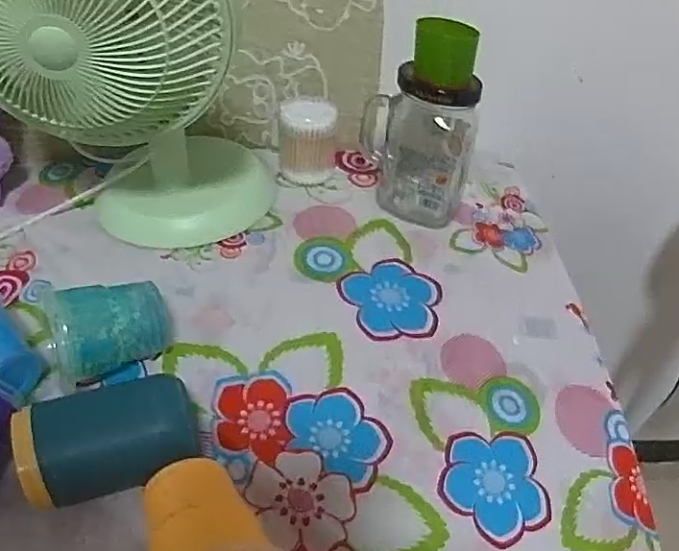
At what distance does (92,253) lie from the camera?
1.637 ft

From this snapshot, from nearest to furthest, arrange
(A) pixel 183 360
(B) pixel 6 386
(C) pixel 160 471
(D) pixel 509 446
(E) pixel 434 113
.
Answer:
(C) pixel 160 471
(B) pixel 6 386
(D) pixel 509 446
(A) pixel 183 360
(E) pixel 434 113

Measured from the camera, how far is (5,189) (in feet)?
1.884

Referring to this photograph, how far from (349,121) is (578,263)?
39.1cm

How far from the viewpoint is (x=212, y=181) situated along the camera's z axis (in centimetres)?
54.8

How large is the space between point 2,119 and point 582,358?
62.2 centimetres

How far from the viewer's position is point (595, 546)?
1.110 feet

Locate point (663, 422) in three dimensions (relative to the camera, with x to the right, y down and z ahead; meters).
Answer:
(0.744, 0.274, 1.166)

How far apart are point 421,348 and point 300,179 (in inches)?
9.18

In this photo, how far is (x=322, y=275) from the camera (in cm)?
49.6

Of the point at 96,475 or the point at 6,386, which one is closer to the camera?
the point at 96,475

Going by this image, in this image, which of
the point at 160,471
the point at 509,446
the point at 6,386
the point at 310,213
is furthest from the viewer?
the point at 310,213

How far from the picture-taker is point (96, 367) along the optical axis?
1.213 feet

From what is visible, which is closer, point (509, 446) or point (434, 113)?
point (509, 446)

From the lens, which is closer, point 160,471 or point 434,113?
point 160,471

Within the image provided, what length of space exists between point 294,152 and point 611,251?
0.486 m

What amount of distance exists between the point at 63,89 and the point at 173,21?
0.306 feet

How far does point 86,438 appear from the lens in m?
0.304

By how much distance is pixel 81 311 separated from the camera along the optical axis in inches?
14.05

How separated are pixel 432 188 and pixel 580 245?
36.2 cm

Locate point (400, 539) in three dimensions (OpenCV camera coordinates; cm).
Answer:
(4.1, 15.5, 33.0)

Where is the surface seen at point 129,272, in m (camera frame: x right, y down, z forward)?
(-0.177, -0.006, 0.482)

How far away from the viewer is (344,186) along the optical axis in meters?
0.597
